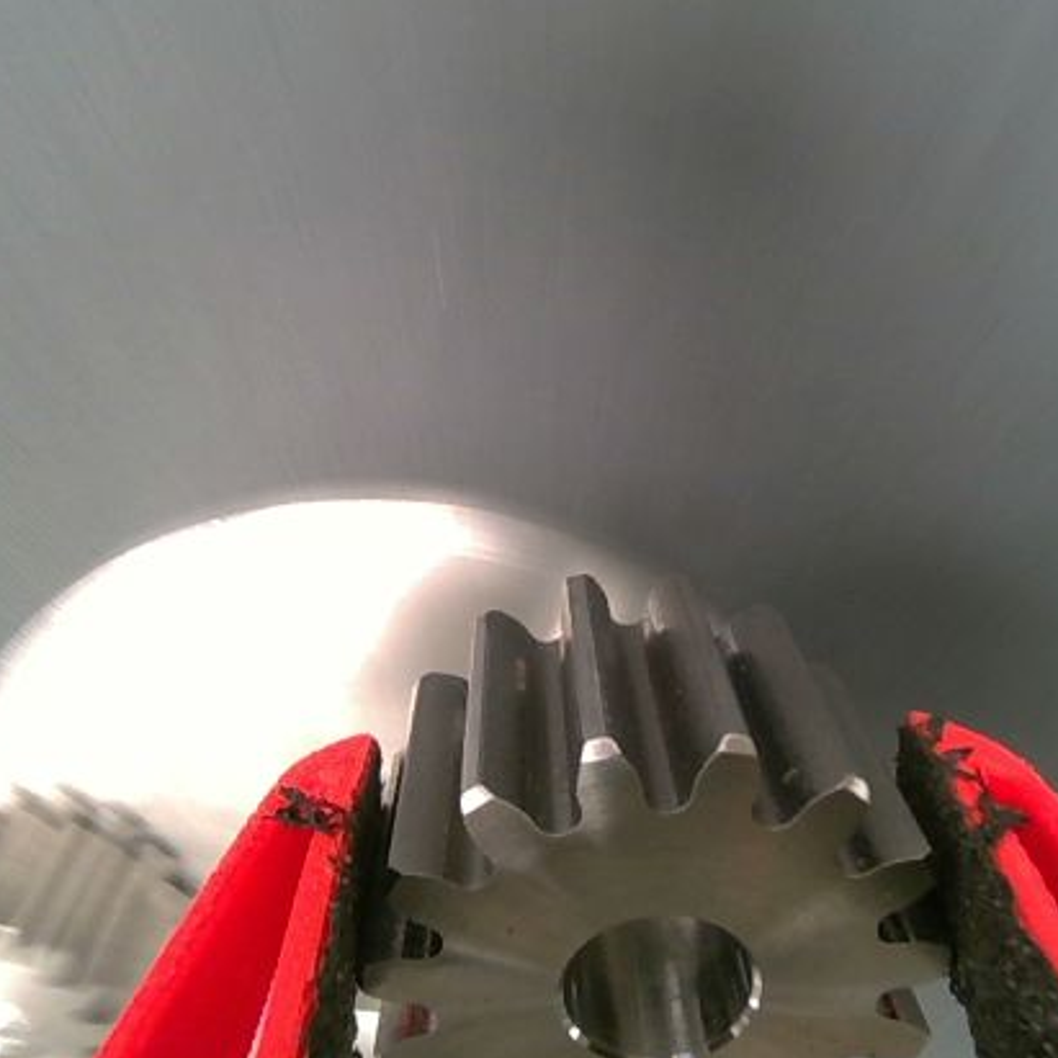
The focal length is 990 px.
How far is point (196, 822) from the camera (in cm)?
14.9
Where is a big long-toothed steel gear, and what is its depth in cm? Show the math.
Location: (657, 866)
Edges: (389, 850), (925, 850)
Size in pixels = 925 - 389 = 536 px
Actual size ~ 4.2 cm
Distance = focal length * actual size / size in pixels = 990 * 4.2 / 536 = 7.8 cm
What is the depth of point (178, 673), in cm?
14.0
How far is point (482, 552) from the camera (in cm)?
13.7
